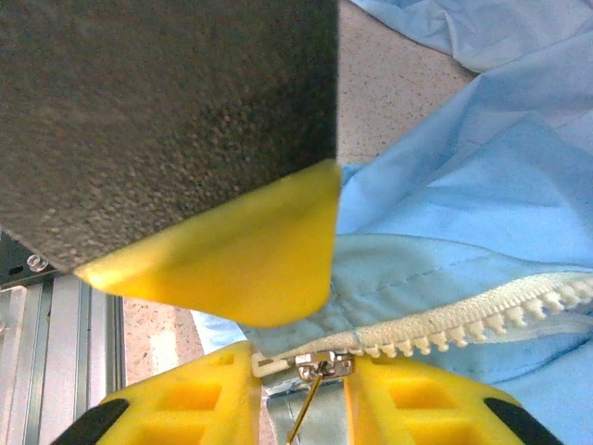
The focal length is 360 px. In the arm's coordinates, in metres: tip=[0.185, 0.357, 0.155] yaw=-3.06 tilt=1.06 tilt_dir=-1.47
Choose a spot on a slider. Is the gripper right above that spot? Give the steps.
Slider: pixel (322, 365)
Going straight down, the gripper lands at: (303, 361)
Offset right in the image ≈ 0.005 m
Offset up in the image ≈ -0.004 m
Image right, in the arm's axes = (cos(yaw), sin(yaw)) = (cos(-3.06), sin(-3.06)) = (-0.997, -0.082)
Image up, in the arm's axes = (-sin(yaw), cos(yaw)) = (0.082, -0.997)
Move = offset right × image right + offset up × image up = 0.005 × (-0.997, -0.082) + (-0.004) × (0.082, -0.997) = (-0.005, 0.004) m
Goal = tip + move = (0.185, 0.357) + (-0.005, 0.004) = (0.180, 0.361) m
Distance to move = √((-0.005)² + 0.004²) = 0.006 m
Lined up (within 0.02 m)? 0.006 < 0.02, so yes
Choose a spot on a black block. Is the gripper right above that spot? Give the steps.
Black block: pixel (167, 111)
Going straight down, the gripper lands at: (303, 361)
Offset right in the image ≈ -0.010 m
Offset up in the image ≈ 0.005 m
Image right, in the arm's axes = (cos(yaw), sin(yaw)) = (cos(-3.06), sin(-3.06)) = (-0.997, -0.082)
Image up, in the arm's axes = (-sin(yaw), cos(yaw)) = (0.082, -0.997)
Move = offset right × image right + offset up × image up = -0.010 × (-0.997, -0.082) + 0.005 × (0.082, -0.997) = (0.010, -0.004) m
Goal = tip + move = (0.185, 0.357) + (0.010, -0.004) = (0.195, 0.353) m
Distance to move = √(0.010² + (-0.004)²) = 0.011 m
Lined up (within 0.02 m)? 0.011 < 0.02, so yes
